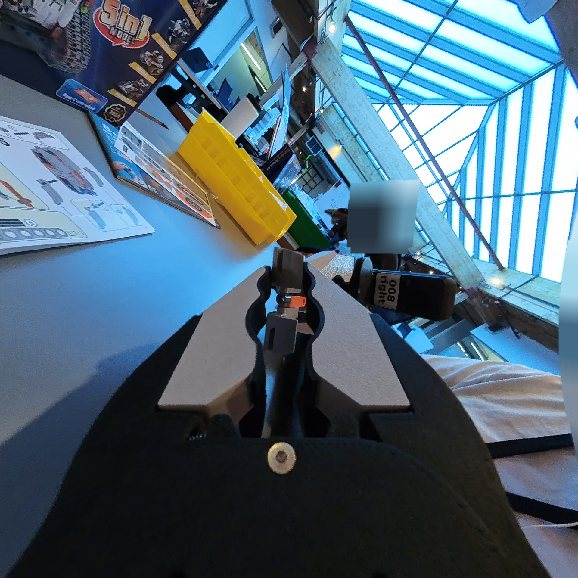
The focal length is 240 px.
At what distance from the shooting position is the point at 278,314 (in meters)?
0.150

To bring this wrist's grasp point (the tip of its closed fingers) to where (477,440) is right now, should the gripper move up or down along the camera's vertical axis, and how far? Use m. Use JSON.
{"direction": "down", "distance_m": 0.050}

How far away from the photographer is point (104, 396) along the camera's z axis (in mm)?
136

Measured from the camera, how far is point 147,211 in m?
0.287

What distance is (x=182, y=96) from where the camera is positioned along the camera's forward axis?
107.31 inches

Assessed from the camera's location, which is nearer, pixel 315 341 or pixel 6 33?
pixel 315 341

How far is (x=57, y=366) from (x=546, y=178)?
23.232ft

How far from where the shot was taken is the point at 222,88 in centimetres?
394.3

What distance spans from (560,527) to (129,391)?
0.361 m

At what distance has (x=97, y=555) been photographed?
3.9cm

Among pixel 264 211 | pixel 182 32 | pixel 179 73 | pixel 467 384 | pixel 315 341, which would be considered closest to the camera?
pixel 315 341

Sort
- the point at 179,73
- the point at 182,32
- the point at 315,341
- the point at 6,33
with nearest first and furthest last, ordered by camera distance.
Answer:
the point at 315,341, the point at 6,33, the point at 182,32, the point at 179,73

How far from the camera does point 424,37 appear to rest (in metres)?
4.862

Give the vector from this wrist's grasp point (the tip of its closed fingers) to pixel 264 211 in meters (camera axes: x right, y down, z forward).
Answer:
(-0.053, -0.159, 0.386)

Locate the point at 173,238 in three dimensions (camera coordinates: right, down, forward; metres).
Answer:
(-0.142, -0.063, 0.299)

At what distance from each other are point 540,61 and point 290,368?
21.787ft

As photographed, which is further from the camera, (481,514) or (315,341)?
(315,341)

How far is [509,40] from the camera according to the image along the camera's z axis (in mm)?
3982

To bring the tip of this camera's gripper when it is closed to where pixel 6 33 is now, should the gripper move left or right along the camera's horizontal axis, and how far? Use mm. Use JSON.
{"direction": "left", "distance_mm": 241}

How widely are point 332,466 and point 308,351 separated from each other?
1.39 inches

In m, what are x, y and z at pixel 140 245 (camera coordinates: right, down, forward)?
(-0.147, -0.043, 0.241)

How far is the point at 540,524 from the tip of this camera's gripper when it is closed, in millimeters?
327

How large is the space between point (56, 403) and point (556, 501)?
413mm

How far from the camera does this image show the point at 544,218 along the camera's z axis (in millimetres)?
4930

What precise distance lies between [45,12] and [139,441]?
363 millimetres

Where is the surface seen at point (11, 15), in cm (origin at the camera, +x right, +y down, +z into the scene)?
(-23.0, -22.6, 20.0)
